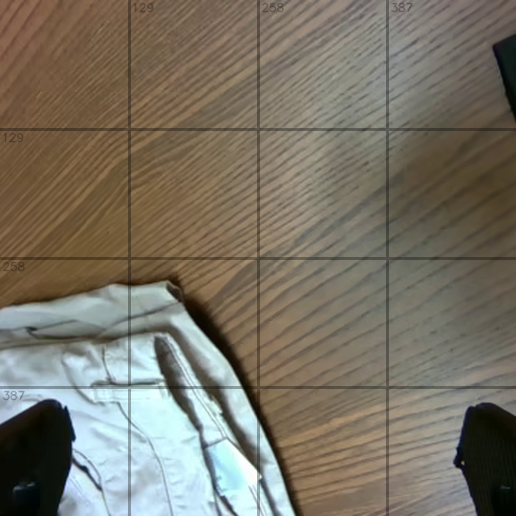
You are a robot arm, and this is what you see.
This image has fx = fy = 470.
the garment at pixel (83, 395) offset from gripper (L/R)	Left by 129 mm.
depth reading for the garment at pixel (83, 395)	327 mm.
